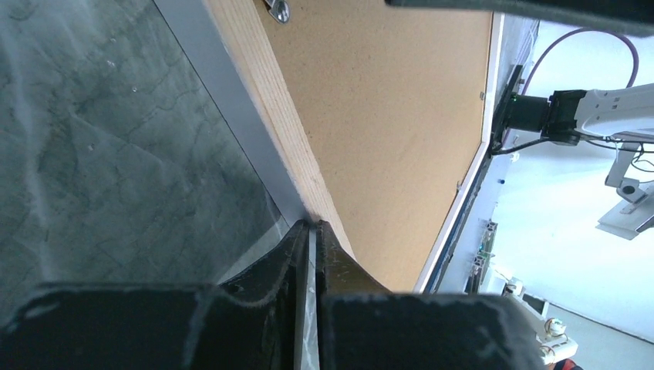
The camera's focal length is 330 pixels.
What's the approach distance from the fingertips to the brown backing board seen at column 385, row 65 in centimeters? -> 8.4
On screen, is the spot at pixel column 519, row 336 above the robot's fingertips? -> no
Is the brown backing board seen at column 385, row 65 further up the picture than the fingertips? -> yes
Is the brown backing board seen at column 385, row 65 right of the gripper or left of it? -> right
